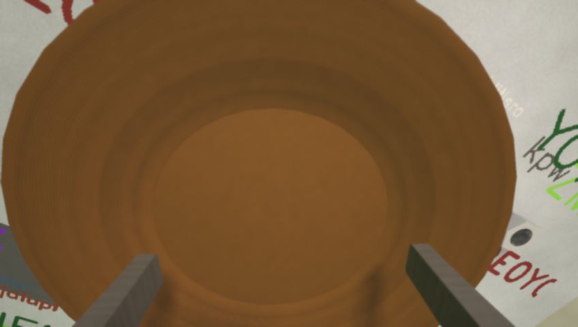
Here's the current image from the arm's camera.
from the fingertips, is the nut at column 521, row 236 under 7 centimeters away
no

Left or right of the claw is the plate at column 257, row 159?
left

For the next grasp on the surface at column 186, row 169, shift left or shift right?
left

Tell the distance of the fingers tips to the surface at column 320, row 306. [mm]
~58 millimeters

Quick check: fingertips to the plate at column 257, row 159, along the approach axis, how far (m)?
~0.019 meters

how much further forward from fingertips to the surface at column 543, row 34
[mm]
~21 millimeters

